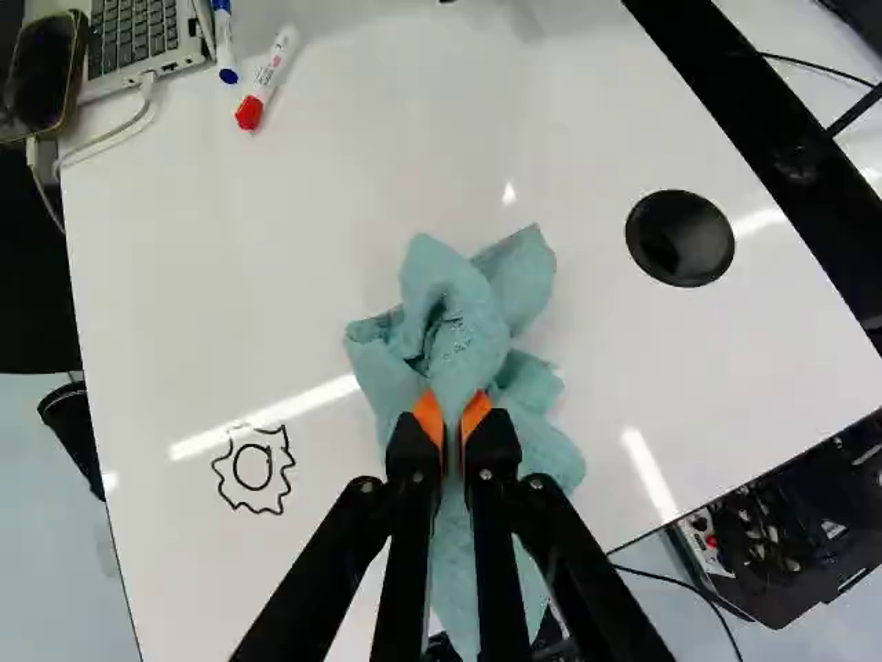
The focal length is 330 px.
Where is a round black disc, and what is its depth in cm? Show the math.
Pixel: (681, 236)
Endpoints: (641, 199), (719, 277)
Apparent span = sqrt((719 - 641)^2 + (277 - 199)^2) = 110 px
True span ≈ 9.1 cm
Distance from the camera = focal length * true span / apparent span = 330 * 9.1 / 110 = 27.3 cm
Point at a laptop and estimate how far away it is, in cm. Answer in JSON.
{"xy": [137, 35], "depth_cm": 33.2}
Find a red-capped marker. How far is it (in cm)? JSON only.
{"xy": [268, 79], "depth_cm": 31.1}
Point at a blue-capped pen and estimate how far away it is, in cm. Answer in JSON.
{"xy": [226, 43], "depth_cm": 32.3}
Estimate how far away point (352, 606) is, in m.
0.222
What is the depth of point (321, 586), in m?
0.091
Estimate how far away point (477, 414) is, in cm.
14.5
